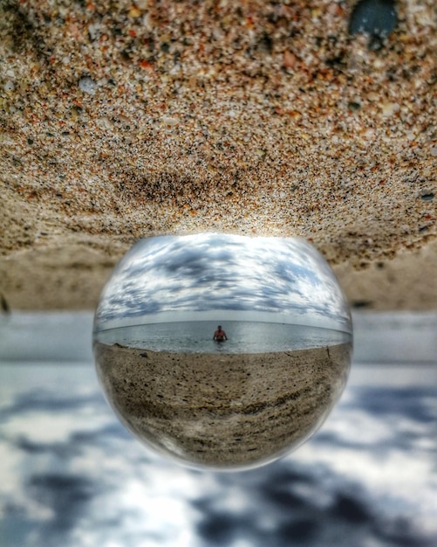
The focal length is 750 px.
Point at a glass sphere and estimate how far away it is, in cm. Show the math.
Location: (222, 345)
Edges: (93, 342), (350, 349)
Size in the image = sqrt((350 - 93)**2 + (349 - 342)**2) = 257 px
Physical size ~ 7.9 cm
Depth = focal length * physical size / size in the image = 750 * 7.9 / 257 = 23.1 cm
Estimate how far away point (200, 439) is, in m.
0.236
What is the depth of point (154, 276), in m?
0.232
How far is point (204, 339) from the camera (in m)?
0.223
